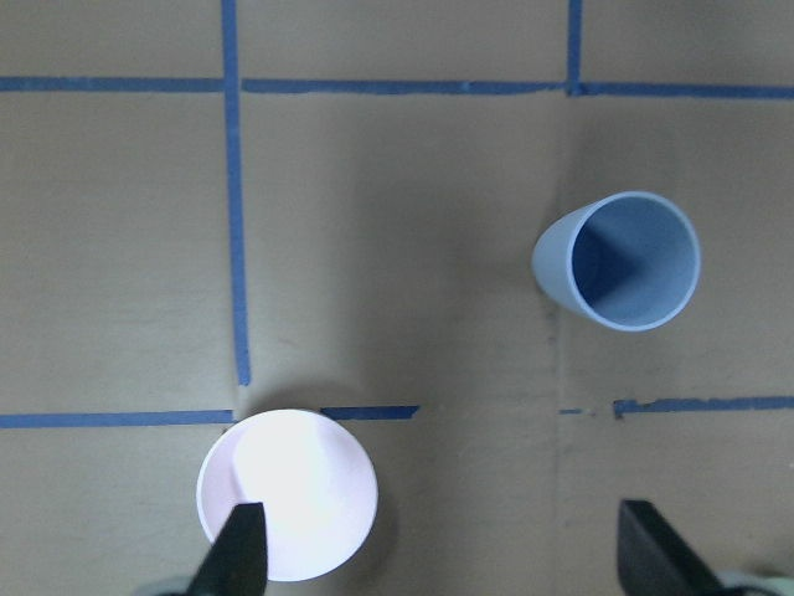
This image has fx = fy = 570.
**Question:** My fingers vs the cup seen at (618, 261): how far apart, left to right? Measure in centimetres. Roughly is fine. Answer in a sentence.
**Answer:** The sideways correction needed to align the end effector with the cup seen at (618, 261) is 14 centimetres to the right.

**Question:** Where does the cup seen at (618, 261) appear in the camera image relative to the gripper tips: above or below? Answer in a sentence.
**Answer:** In the camera image, the cup seen at (618, 261) is above the gripper tips.

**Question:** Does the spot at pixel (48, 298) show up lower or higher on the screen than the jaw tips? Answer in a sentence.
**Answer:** The spot at pixel (48, 298) is higher in the 2D image.

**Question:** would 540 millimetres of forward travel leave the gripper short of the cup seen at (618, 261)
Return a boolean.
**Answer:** false

